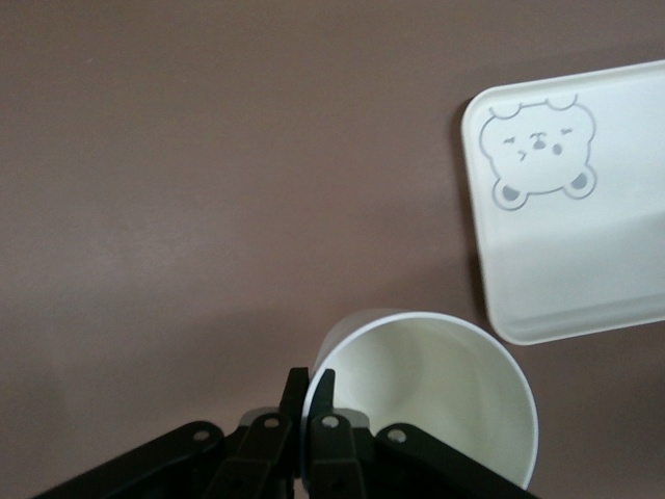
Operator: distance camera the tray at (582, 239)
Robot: The camera is 0.354 metres from the tray at (582, 239).
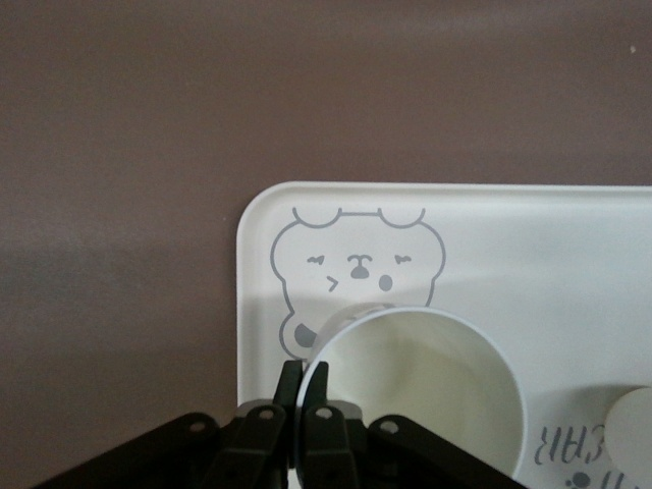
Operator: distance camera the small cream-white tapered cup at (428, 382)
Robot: The camera is 0.200 metres from the small cream-white tapered cup at (428, 382).
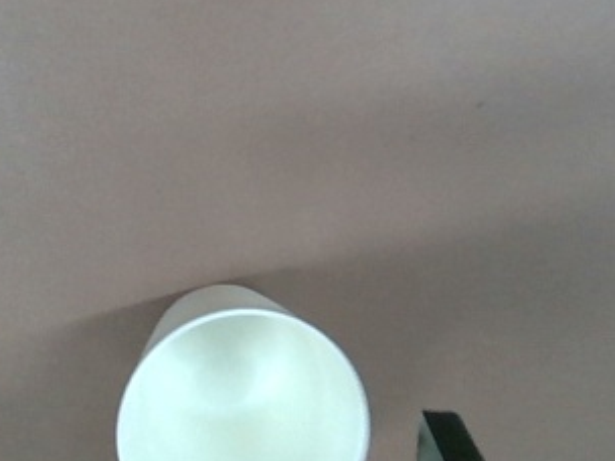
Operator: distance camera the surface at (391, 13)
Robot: The camera is 0.317 metres from the surface at (391, 13).
